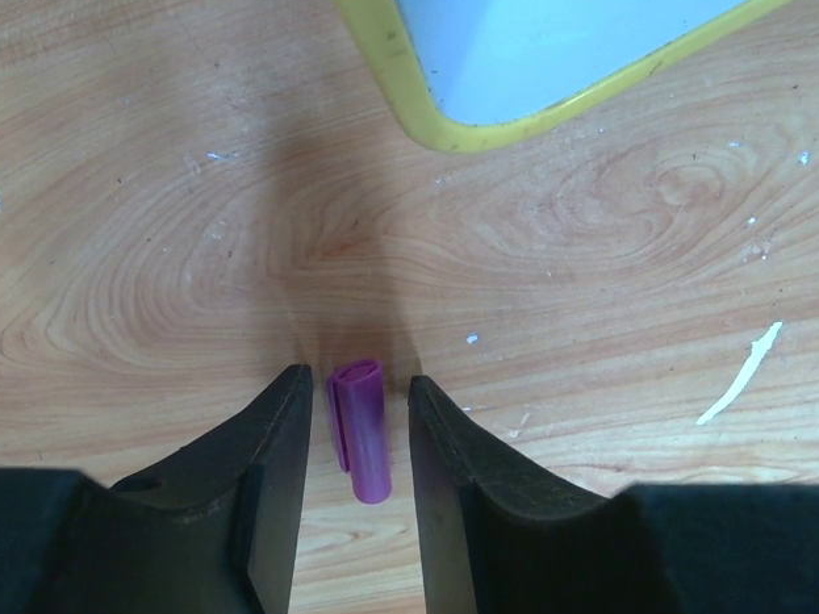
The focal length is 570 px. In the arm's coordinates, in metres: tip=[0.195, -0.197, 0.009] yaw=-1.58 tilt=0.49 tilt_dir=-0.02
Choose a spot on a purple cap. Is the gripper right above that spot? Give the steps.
Purple cap: at (356, 399)
Where the gripper would land: (358, 383)
Error right in the image: about 0.000 m
Error up in the image: about 0.000 m
Image right, in the arm's axes = (cos(yaw), sin(yaw)) = (cos(-1.58), sin(-1.58)) = (-0.009, -1.000)
Image up, in the arm's axes = (-sin(yaw), cos(yaw)) = (1.000, -0.009)
Move = error right * image right + error up * image up = 0.000 * (-0.009, -1.000) + 0.000 * (1.000, -0.009) = (0.000, 0.000) m
Goal = tip + move = (0.195, -0.197) + (0.000, 0.000) = (0.195, -0.197) m
Distance to move = sqrt(0.000^2 + 0.000^2) = 0.000 m
Lined up (within 0.02 m)? 0.000 < 0.02, so yes
